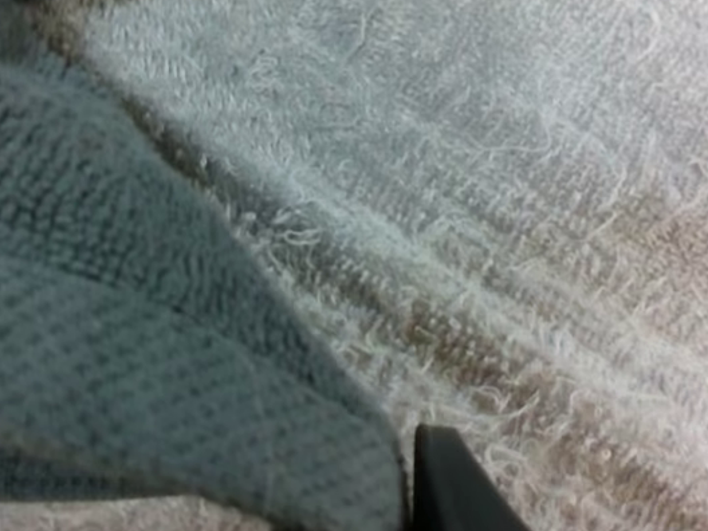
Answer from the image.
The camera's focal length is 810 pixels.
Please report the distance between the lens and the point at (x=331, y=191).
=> 7.1 inches
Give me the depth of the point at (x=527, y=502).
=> 7.1 inches
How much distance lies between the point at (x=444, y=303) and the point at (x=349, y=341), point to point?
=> 0.9 inches
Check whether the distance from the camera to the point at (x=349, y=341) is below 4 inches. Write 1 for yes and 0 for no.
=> 0
